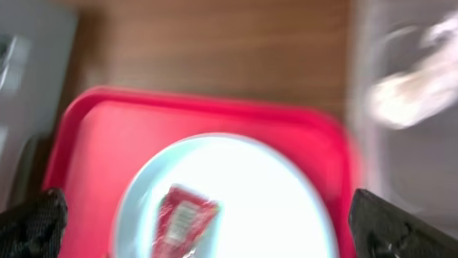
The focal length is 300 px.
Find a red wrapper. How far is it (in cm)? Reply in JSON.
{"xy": [188, 211], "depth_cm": 25.0}
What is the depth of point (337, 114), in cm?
25.1
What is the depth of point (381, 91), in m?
0.220
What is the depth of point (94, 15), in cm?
37.3
